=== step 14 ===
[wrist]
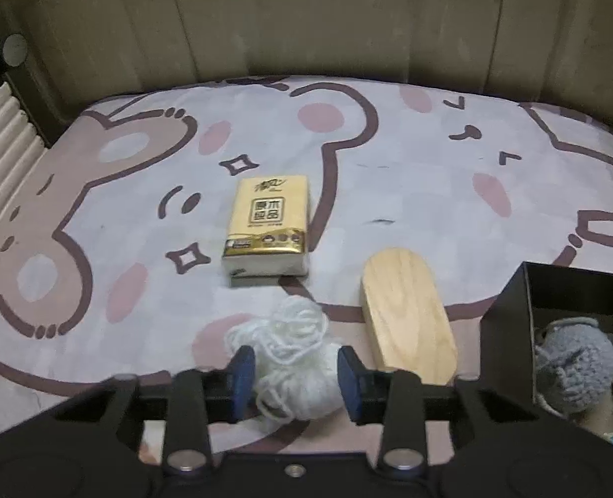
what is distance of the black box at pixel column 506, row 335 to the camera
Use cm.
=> Approximately 18.3 cm.
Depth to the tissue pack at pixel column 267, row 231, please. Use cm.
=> Maybe 25.0 cm.
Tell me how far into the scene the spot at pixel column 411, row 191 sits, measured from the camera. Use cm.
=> 29.6 cm, roughly.
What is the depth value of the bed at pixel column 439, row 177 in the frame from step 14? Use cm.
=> The camera is 30.4 cm from the bed at pixel column 439, row 177 in the frame from step 14.
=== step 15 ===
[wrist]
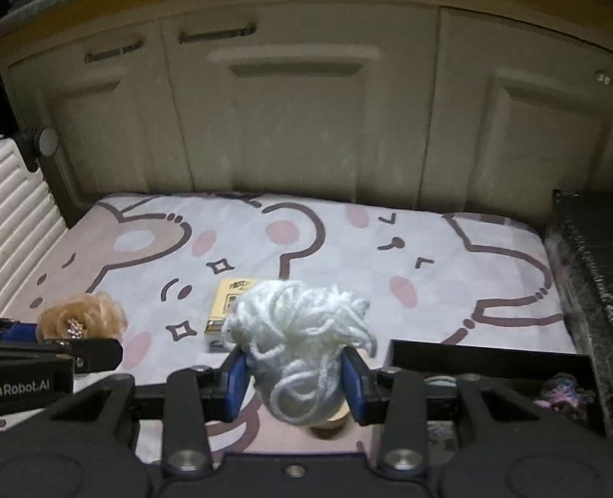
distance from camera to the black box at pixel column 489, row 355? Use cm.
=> Approximately 28.5 cm.
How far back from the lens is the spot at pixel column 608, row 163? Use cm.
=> Roughly 43.5 cm.
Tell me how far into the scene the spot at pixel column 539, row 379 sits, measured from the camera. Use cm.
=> Around 29.2 cm.
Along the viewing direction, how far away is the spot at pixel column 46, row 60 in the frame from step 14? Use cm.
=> 36.2 cm.
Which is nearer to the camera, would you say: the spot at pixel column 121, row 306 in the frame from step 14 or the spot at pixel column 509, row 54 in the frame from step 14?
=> The spot at pixel column 121, row 306 in the frame from step 14 sits closer.
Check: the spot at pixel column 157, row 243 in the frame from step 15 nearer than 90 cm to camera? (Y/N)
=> Y
